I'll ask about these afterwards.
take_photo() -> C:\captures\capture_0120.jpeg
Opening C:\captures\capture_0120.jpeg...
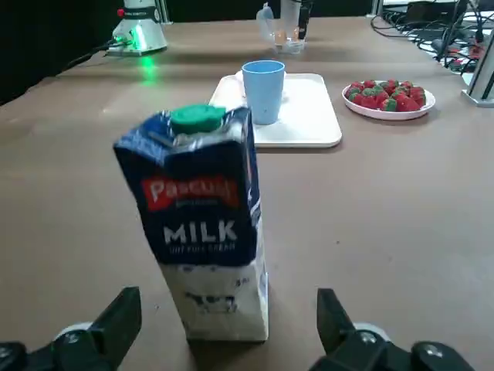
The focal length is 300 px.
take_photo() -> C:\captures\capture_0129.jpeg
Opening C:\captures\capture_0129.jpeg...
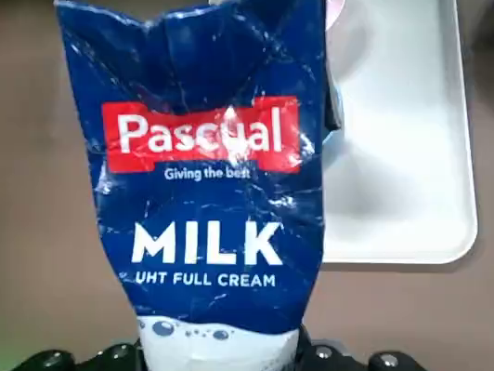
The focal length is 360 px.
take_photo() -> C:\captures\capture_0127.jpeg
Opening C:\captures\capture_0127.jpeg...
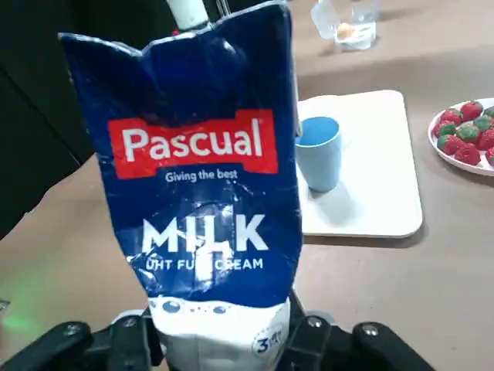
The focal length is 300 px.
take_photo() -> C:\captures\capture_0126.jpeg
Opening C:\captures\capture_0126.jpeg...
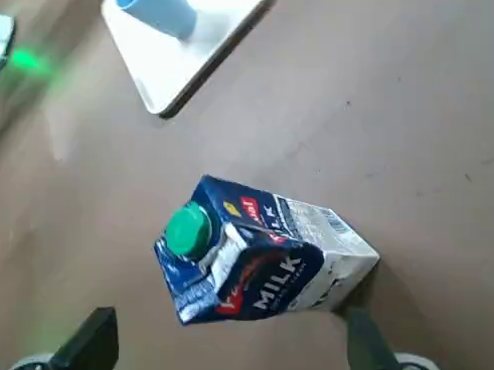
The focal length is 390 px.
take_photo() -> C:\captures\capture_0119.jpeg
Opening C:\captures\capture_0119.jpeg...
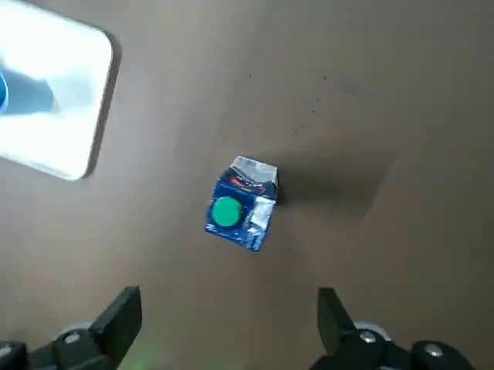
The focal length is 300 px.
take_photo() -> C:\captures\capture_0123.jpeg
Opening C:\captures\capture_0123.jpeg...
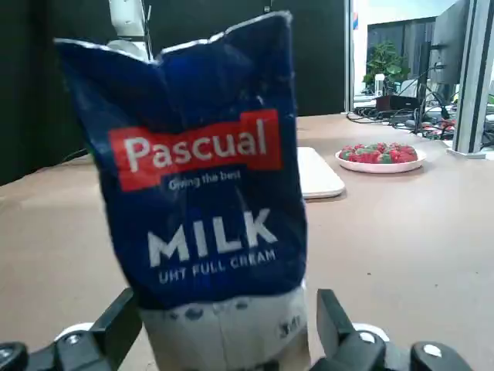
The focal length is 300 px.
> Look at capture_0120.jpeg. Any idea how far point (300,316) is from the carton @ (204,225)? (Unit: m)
0.160 m.
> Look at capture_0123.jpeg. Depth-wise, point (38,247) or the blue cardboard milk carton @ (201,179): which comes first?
The blue cardboard milk carton @ (201,179).
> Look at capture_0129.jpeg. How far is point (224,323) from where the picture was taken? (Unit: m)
0.098 m.
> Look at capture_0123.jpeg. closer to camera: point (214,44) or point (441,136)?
Point (214,44).
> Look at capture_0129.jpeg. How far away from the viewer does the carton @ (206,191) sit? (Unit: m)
0.099 m.
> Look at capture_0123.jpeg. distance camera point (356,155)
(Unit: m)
0.632 m.
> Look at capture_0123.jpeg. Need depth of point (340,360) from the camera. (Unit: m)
0.082 m.
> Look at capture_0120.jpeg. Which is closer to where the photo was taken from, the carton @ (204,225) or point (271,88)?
The carton @ (204,225).
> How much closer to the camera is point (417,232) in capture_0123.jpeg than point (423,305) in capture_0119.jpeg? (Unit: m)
0.186 m.
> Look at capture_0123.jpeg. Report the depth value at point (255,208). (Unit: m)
0.103 m.
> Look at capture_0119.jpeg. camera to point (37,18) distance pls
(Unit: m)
0.497 m.
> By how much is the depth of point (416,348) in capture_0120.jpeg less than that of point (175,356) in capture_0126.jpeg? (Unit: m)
0.389 m.
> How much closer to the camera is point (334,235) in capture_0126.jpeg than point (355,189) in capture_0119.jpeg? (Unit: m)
0.188 m.
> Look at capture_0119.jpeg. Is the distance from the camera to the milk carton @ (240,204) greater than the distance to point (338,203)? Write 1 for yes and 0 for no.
0
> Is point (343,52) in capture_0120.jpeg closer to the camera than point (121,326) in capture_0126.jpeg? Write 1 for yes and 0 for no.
0
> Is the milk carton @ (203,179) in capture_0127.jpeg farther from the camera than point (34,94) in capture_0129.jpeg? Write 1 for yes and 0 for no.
0
